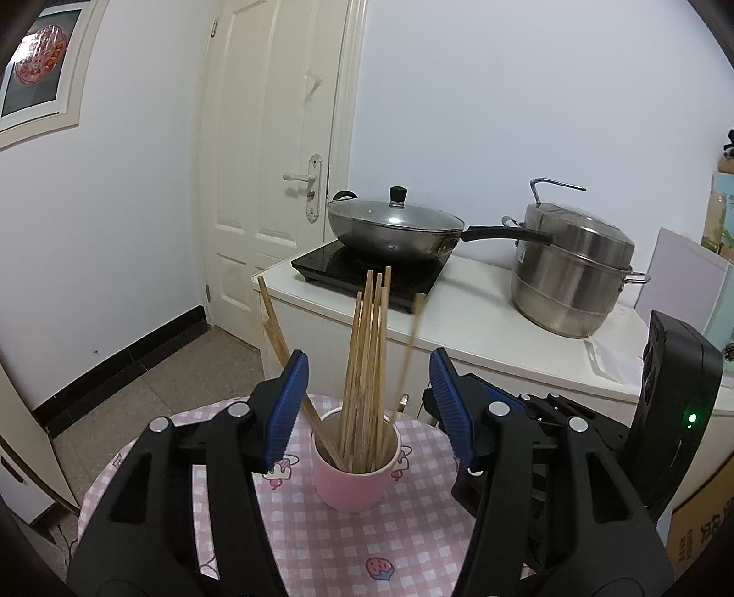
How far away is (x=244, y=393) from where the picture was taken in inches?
46.19

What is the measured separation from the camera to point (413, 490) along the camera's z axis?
10.43 inches

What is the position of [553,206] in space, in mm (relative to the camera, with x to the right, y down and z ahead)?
(384, -160, 484)

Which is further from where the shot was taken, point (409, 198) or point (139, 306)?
point (139, 306)

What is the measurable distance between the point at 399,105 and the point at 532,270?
63.2 cm

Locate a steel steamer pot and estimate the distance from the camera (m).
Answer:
[573,270], 0.422 m

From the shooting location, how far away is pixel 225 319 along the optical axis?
1.521m

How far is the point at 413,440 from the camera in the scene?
1.098 ft

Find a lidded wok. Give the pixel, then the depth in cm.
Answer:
[394,225], 50.5 cm

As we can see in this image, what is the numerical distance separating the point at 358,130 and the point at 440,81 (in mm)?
314

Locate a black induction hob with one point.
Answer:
(333,264)

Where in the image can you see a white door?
(275, 137)

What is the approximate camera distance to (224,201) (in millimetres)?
1208

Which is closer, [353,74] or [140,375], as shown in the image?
[353,74]

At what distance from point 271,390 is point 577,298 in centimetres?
54.3

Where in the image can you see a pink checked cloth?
(367, 541)

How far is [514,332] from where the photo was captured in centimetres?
48.1

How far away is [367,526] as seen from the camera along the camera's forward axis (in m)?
0.218

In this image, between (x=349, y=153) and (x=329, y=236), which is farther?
(x=329, y=236)

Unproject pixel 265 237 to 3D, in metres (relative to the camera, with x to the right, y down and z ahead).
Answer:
(-0.449, -0.199, 1.170)

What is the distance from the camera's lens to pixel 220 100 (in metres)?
1.009

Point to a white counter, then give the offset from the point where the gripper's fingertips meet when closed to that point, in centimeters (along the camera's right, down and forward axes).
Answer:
[482, 321], offset (21.7, 3.8, 37.9)

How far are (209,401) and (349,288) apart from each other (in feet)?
3.403
